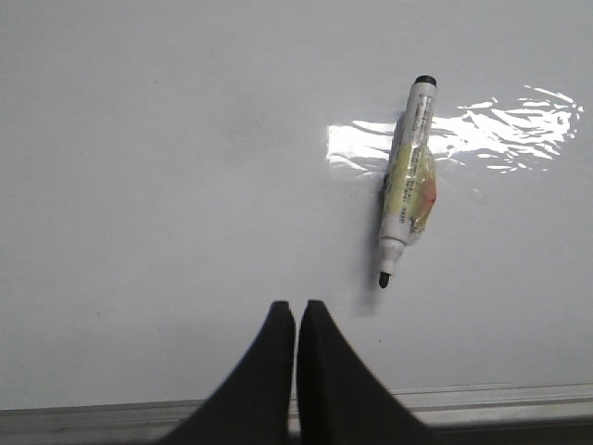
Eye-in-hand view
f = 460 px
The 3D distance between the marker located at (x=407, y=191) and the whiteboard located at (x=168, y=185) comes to 13.8 cm.
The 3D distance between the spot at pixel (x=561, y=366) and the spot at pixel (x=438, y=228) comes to 9.4 cm.
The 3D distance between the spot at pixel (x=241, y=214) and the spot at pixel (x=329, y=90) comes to 10.0 cm.
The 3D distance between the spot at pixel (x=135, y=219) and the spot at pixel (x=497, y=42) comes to 25.8 cm.
